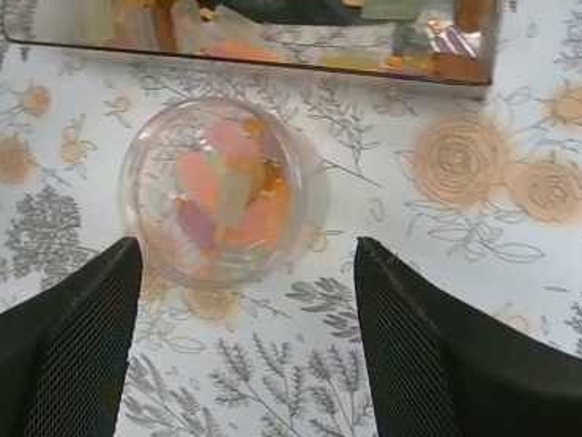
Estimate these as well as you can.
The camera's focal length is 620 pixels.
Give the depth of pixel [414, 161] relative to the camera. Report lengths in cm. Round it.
about 30 cm
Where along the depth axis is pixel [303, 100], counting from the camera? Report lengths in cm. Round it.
about 31 cm
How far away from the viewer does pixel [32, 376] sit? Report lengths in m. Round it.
about 0.08 m
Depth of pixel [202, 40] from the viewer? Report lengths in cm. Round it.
about 32 cm
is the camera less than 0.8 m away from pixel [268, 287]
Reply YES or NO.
YES
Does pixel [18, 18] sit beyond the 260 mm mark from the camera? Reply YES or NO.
YES
